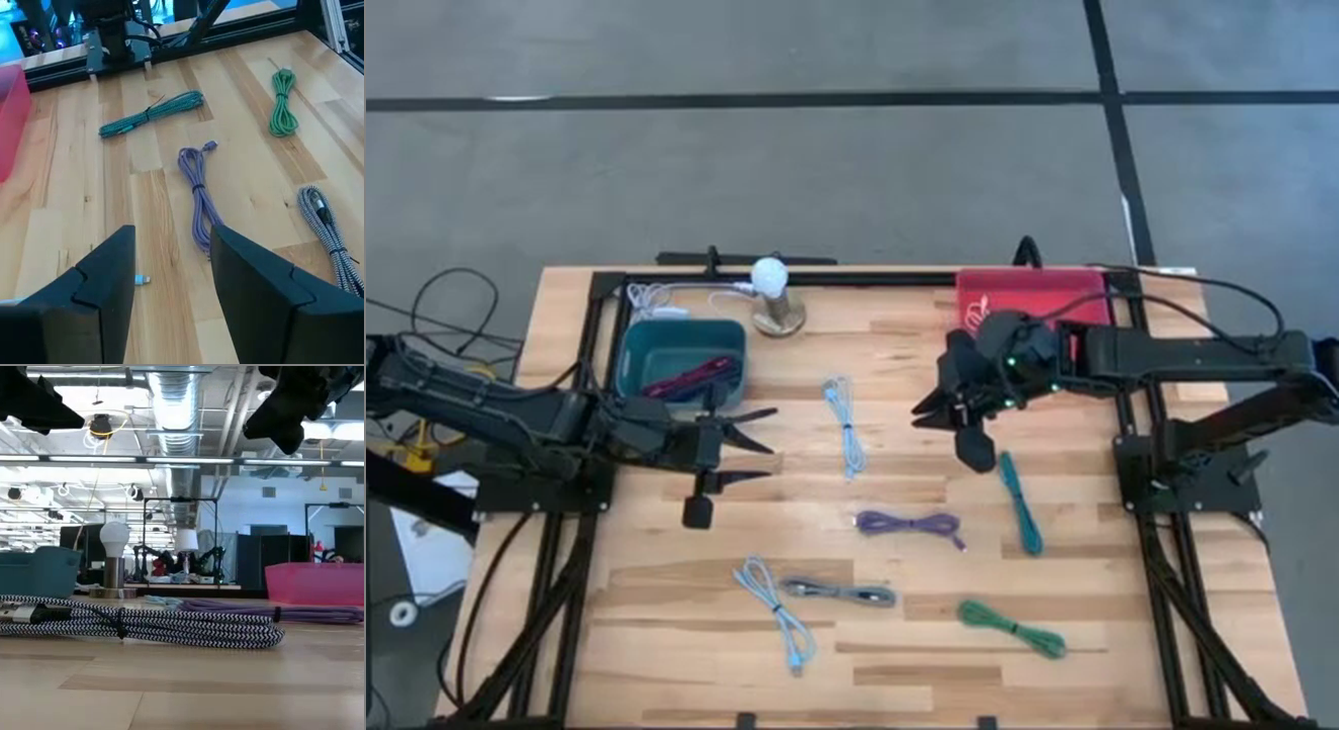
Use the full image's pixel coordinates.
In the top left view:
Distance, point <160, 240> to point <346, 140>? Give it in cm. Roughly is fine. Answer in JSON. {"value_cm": 26}
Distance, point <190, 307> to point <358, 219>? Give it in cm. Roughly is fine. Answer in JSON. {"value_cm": 19}
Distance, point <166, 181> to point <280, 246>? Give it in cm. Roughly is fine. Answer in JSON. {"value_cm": 15}
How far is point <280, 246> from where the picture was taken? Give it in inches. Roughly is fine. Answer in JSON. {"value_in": 13}
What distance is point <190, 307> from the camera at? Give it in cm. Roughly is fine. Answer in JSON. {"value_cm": 30}
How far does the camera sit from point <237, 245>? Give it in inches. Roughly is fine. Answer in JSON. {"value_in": 4}
